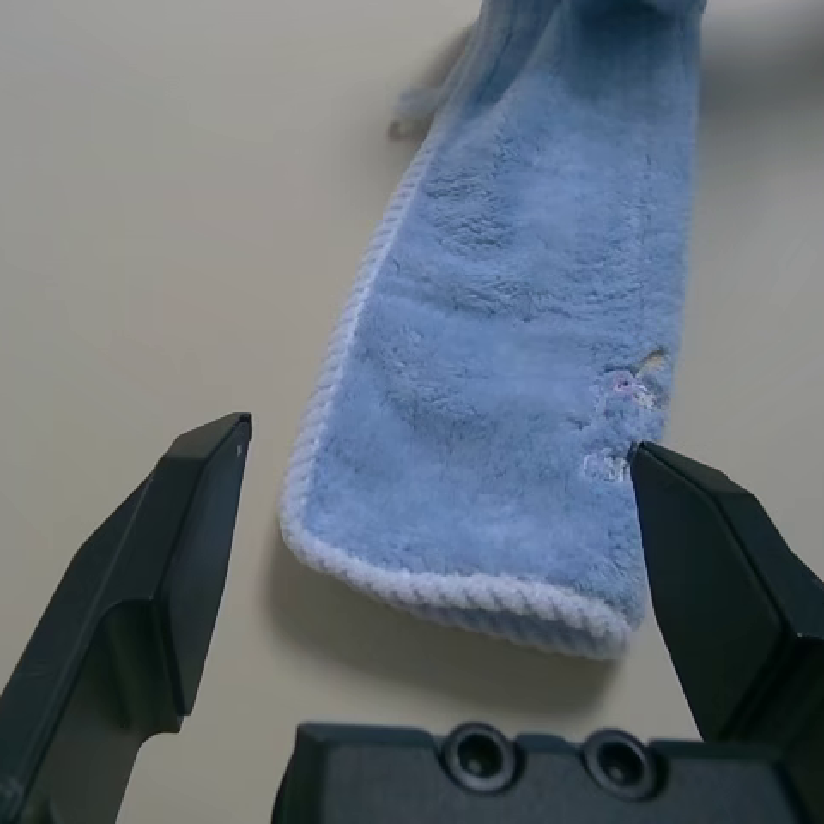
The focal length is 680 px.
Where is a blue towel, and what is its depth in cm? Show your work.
Location: (498, 369)
Opposite edges: (353, 292), (676, 332)
Size in pixels = √((676 - 353)² + (332 - 292)²) = 325 px
Real size ≈ 11.2 cm
Depth = focal length · real size / size in pixels = 680 · 11.2 / 325 = 23.4 cm
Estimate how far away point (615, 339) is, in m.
0.221
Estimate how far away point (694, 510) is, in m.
0.100
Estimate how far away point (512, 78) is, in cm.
30.0
